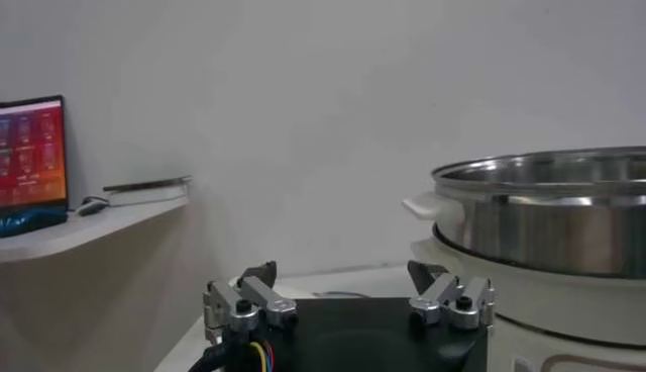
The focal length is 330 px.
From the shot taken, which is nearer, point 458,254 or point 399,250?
point 458,254

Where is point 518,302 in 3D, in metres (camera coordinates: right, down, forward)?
(0.172, 0.101, 0.294)

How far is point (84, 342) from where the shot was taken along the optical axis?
79.7cm

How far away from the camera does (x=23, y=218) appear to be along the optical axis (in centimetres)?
46.9

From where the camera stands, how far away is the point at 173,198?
654 millimetres

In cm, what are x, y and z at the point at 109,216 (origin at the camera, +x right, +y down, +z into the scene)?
(-36.0, 4.6, 54.6)

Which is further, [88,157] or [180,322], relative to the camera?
[180,322]

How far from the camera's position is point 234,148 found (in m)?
0.70

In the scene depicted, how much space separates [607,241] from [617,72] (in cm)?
57.2

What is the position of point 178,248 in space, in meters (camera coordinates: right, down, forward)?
(-0.332, 0.132, 0.742)

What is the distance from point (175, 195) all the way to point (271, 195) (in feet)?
0.62

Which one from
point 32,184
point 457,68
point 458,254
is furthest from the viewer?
point 32,184

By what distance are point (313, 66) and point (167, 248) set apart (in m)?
0.51

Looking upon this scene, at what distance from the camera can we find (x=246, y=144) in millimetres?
693

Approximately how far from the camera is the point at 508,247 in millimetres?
283

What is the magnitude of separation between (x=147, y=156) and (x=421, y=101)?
1.918 ft

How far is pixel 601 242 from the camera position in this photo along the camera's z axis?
0.24 meters

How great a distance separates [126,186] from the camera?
2.135 feet

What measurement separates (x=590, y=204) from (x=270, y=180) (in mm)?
558

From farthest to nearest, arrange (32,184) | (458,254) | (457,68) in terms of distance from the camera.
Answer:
(32,184), (457,68), (458,254)

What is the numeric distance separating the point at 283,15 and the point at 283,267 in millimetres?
518

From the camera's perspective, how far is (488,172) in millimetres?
473

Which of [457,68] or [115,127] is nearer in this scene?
[457,68]
